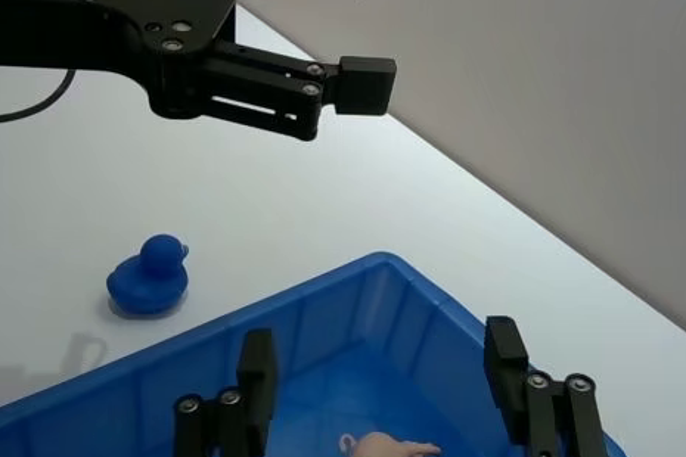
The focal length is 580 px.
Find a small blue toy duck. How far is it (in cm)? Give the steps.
Pixel: (148, 283)
Edge pixels: (118, 311), (188, 248)
Span in the image = √((188 − 118)² + (311 − 248)²) = 94 px
True span ≈ 5.8 cm
Distance = focal length × true span / span in the image = 580 × 5.8 / 94 = 35.8 cm
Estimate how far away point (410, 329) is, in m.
0.355
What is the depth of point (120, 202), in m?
0.466
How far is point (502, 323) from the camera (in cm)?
16.6
